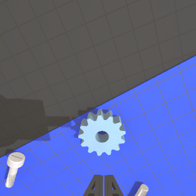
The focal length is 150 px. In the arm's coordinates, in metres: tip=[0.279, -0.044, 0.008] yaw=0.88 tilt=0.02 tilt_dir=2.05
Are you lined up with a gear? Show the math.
Gear: pixel (102, 139)
Going straight down, the gripper lands at: (103, 127)
Gap right in the picture ≈ -0.002 m
Gap up in the picture ≈ -0.010 m
Picture right, in the arm's axes = (cos(yaw), sin(yaw)) = (cos(0.88), sin(0.88)) = (0.637, 0.771)
Picture up, in the arm's axes = (-sin(yaw), cos(yaw)) = (-0.771, 0.637)
Move = gap right · picture right + gap up · picture up = -0.002 · (0.637, 0.771) + (-0.010) · (-0.771, 0.637) = (0.006, -0.008) m
Goal = tip + move = (0.279, -0.044) + (0.006, -0.008) = (0.285, -0.052) m
Distance to move = √(0.006² + (-0.008)²) = 0.010 m
Lined up (within 0.02 m)? 0.010 < 0.02, so yes
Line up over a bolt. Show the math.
Bolt: pixel (13, 164)
Going straight down, the gripper lands at: (103, 127)
Gap right in the picture ≈ -0.109 m
Gap up in the picture ≈ -0.041 m
Picture right, in the arm's axes = (cos(yaw), sin(yaw)) = (cos(0.88), sin(0.88)) = (0.637, 0.771)
Picture up, in the arm's axes = (-sin(yaw), cos(yaw)) = (-0.771, 0.637)
Move = gap right · picture right + gap up · picture up = -0.109 · (0.637, 0.771) + (-0.041) · (-0.771, 0.637) = (-0.038, -0.110) m
Goal = tip + move = (0.279, -0.044) + (-0.038, -0.110) = (0.241, -0.154) m
Distance to move = √((-0.038)² + (-0.110)²) = 0.116 m
Lined up before moving (within 0.02 m)? 0.116 ≥ 0.02, so no
